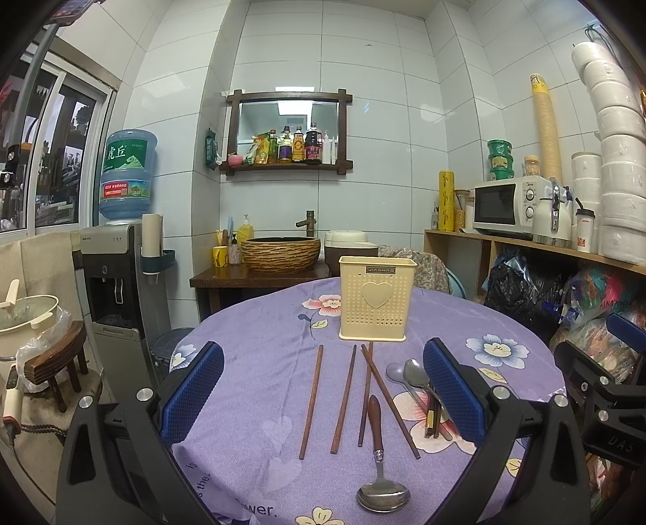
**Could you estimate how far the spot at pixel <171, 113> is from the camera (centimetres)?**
85 centimetres

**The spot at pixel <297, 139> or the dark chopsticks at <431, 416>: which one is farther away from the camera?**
The spot at pixel <297, 139>

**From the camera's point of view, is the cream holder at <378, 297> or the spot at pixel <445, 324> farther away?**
The spot at pixel <445, 324>

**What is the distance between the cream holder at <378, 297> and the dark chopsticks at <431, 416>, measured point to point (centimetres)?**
24 centimetres

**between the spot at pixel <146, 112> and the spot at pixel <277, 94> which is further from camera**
The spot at pixel <277, 94>

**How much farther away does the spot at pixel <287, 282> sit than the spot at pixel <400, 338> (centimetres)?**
54 centimetres

